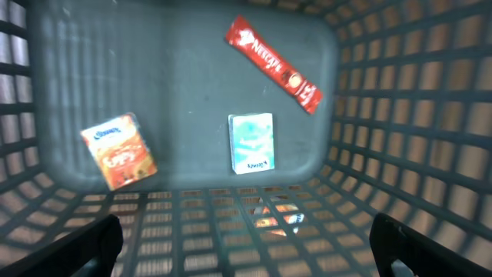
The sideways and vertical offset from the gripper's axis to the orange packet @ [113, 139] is 14.2cm left and 4.6cm down.
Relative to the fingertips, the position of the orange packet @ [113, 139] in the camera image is higher.
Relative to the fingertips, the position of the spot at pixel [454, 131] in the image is higher.
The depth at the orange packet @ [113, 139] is 26.6cm.
